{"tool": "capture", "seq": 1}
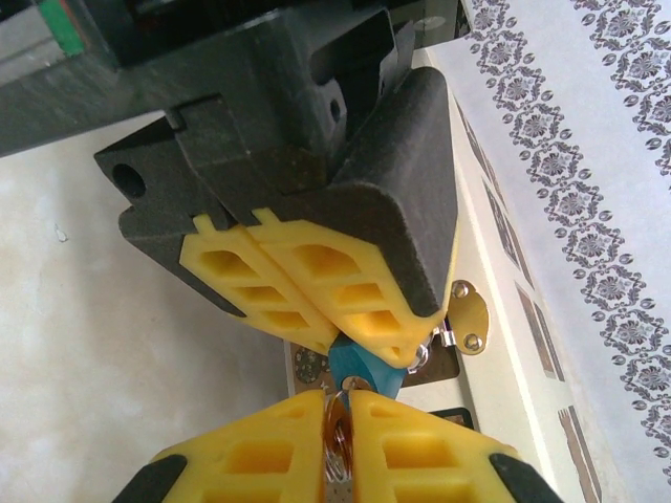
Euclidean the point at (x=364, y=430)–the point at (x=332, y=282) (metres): 0.026
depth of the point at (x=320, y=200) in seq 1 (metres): 0.054
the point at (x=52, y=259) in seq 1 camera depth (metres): 0.153
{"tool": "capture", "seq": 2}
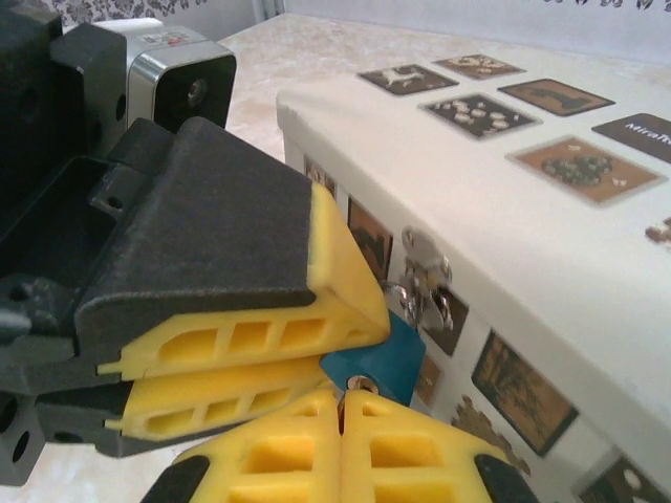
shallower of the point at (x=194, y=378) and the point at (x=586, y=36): point at (x=194, y=378)
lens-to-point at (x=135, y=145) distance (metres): 0.090
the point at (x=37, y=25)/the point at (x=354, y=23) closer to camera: point at (x=37, y=25)
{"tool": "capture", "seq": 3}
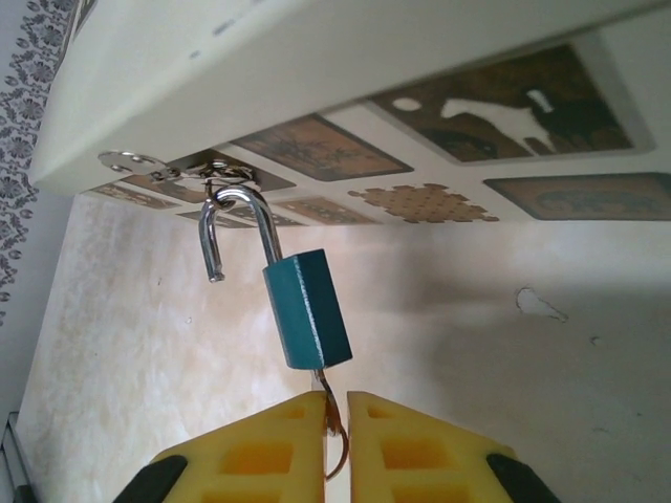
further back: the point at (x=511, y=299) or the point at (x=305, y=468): point at (x=511, y=299)
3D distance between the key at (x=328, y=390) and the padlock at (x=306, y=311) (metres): 0.020
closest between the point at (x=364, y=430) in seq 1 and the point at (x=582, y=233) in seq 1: point at (x=364, y=430) in seq 1
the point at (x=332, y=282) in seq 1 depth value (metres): 0.072
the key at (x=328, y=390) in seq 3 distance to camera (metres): 0.092
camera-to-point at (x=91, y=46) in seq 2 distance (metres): 0.080
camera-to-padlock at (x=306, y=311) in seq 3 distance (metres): 0.084
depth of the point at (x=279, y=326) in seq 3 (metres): 0.091
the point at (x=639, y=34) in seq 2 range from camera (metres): 0.437
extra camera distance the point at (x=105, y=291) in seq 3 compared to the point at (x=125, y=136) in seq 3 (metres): 0.268
